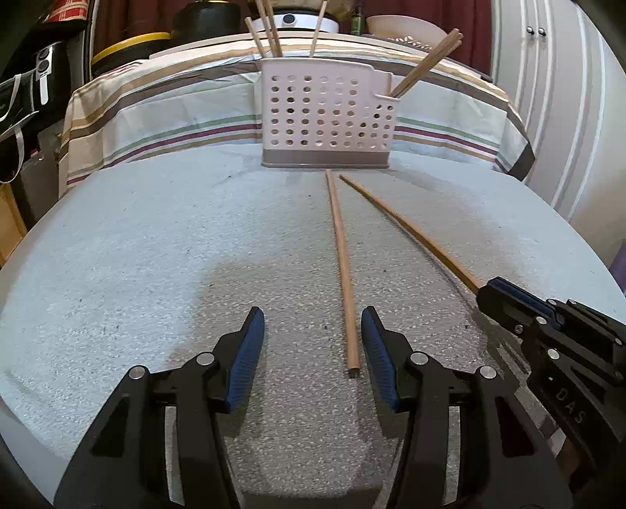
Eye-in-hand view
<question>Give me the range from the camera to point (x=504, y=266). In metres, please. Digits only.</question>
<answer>0.173</answer>
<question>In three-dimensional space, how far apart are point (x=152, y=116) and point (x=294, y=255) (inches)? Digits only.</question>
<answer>20.9</answer>
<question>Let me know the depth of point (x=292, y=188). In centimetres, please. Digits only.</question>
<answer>25.4</answer>
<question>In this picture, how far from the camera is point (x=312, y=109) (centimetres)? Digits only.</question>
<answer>26.2</answer>
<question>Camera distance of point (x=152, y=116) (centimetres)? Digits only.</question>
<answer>39.9</answer>
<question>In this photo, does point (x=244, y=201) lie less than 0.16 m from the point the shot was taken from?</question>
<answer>no</answer>
